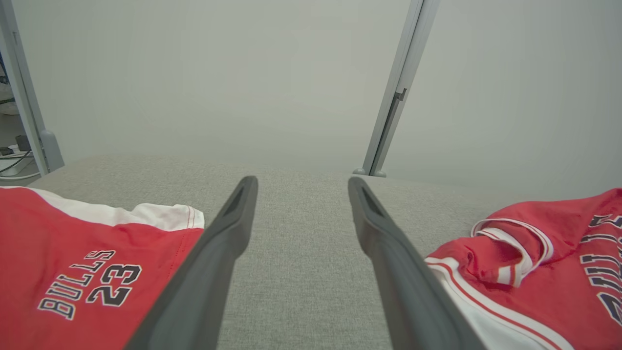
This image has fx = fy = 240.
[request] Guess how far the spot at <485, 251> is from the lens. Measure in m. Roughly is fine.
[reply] 0.23 metres
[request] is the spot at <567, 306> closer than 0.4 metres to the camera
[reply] Yes
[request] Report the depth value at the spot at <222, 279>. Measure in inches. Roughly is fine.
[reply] 3 inches
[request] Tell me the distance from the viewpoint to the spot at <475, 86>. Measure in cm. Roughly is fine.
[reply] 66 centimetres
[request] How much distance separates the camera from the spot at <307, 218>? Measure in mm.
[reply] 312 millimetres
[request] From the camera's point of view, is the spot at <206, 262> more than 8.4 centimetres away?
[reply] No
